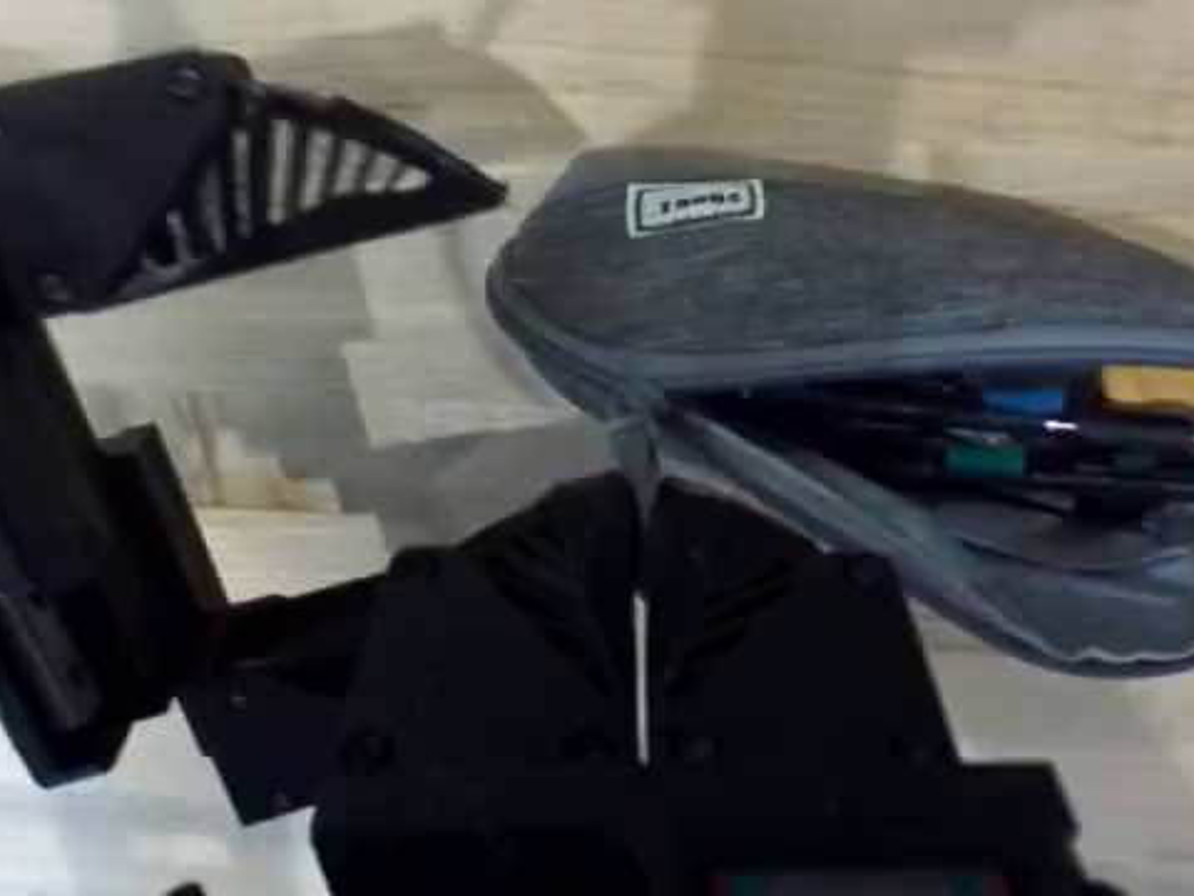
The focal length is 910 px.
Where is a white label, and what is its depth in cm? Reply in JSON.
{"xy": [665, 207], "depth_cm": 24.5}
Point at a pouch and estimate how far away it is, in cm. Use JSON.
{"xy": [710, 275], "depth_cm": 22.4}
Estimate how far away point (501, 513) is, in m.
0.33
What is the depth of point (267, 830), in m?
0.39
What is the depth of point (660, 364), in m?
0.22
